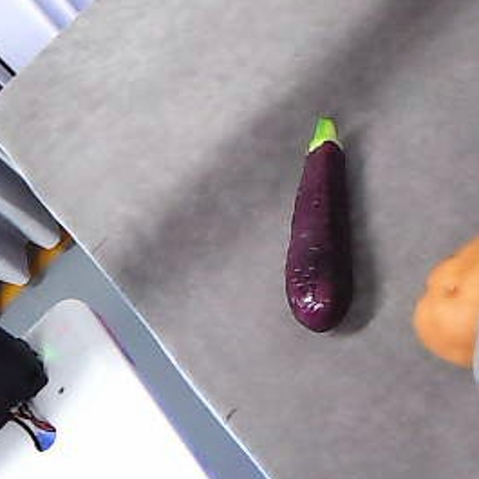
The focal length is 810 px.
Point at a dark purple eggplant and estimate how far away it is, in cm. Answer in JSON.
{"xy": [320, 273], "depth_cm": 52.7}
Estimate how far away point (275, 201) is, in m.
0.63
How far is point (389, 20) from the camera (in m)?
0.68
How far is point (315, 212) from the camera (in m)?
0.56
